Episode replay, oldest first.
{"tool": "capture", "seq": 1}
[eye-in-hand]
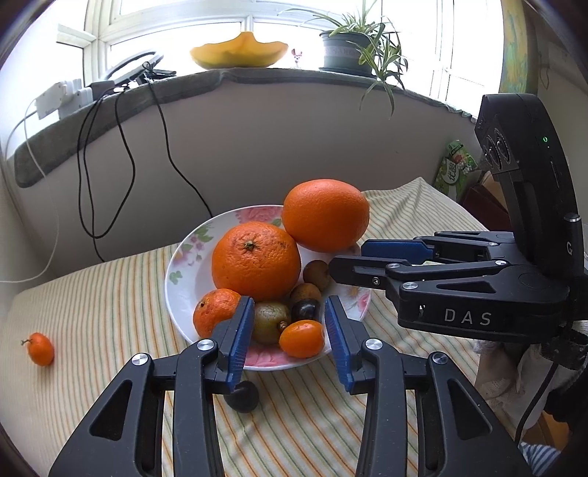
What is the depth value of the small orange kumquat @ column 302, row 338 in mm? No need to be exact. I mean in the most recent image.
About 127 millimeters.

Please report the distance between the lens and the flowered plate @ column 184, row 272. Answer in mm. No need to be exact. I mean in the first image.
About 188 millimeters.

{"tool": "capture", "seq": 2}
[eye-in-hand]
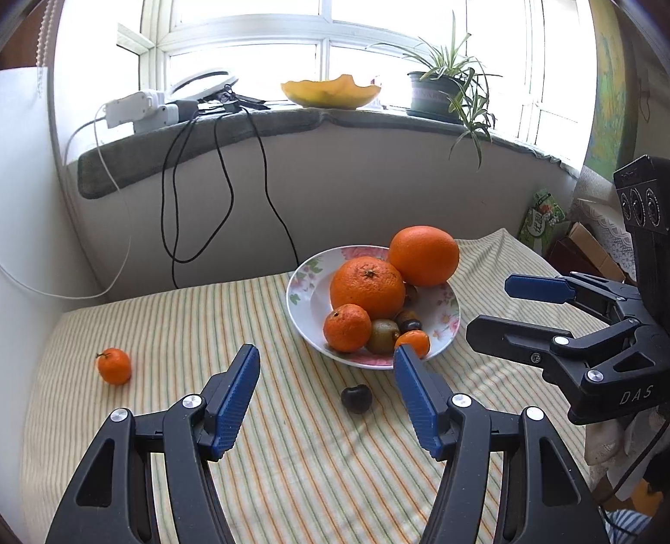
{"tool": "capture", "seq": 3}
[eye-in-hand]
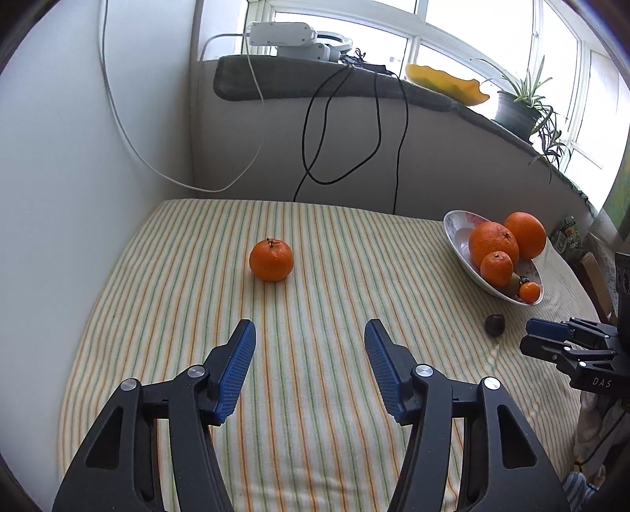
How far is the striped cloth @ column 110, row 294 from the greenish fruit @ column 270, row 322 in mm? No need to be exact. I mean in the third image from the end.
About 188 millimeters.

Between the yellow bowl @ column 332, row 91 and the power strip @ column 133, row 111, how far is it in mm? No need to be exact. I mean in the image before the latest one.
About 332 millimeters.

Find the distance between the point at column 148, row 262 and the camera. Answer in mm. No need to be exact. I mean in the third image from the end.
About 225 millimeters.

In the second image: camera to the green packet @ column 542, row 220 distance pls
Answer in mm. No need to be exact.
About 659 millimeters.

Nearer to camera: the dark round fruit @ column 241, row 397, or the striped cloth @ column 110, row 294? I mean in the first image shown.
The dark round fruit.

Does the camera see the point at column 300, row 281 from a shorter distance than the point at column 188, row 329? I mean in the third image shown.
No.

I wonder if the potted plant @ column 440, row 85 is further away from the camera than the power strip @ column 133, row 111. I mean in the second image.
Yes.

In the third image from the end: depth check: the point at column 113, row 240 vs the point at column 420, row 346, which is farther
The point at column 113, row 240.

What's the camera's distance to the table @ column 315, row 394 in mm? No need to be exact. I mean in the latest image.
About 142 millimeters.

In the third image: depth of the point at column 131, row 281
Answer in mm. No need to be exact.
About 179 millimeters.

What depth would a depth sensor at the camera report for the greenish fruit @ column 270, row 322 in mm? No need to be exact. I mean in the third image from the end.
About 142 millimeters.

